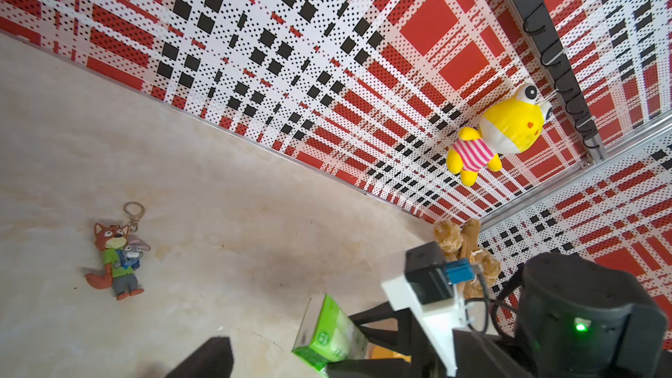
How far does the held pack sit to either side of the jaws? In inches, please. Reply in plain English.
Should be 0.5 in left.
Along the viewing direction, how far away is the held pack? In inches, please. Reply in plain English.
Roughly 9.4 in from the viewpoint.
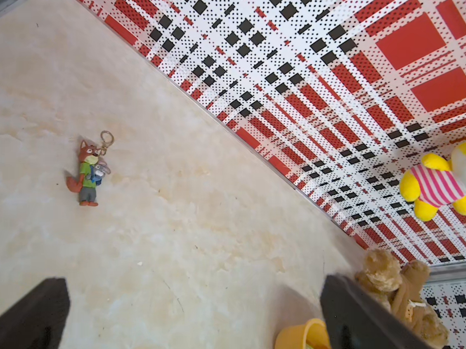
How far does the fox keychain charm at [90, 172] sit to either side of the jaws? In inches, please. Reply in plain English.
Should be 5.2 in left.
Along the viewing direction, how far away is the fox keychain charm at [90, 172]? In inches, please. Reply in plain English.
Roughly 14.1 in from the viewpoint.
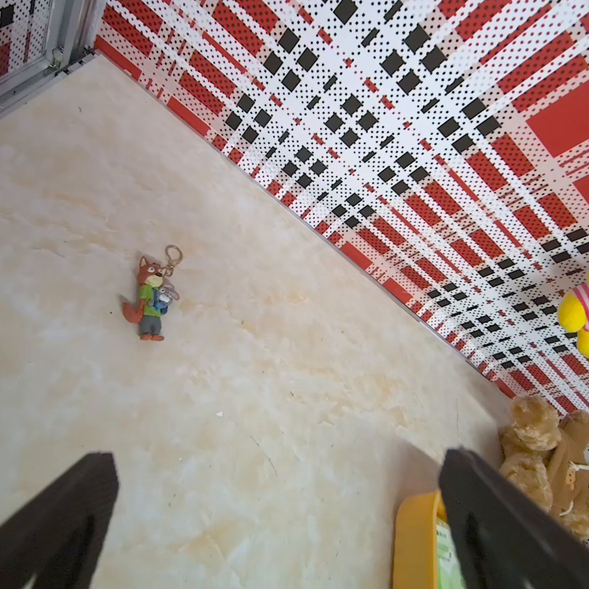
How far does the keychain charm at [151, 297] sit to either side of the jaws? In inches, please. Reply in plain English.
Should be 4.9 in left.
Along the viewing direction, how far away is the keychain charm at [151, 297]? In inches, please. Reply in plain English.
Roughly 13.8 in from the viewpoint.
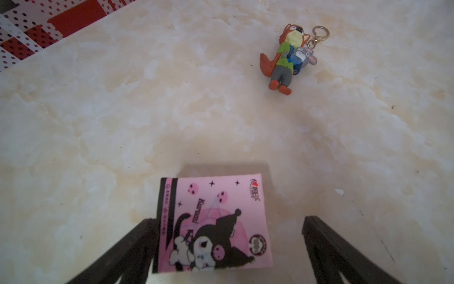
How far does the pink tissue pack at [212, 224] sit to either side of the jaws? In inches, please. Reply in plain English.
Should be 0.4 in left.
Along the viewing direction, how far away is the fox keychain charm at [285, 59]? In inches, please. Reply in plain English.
Roughly 6.2 in from the viewpoint.
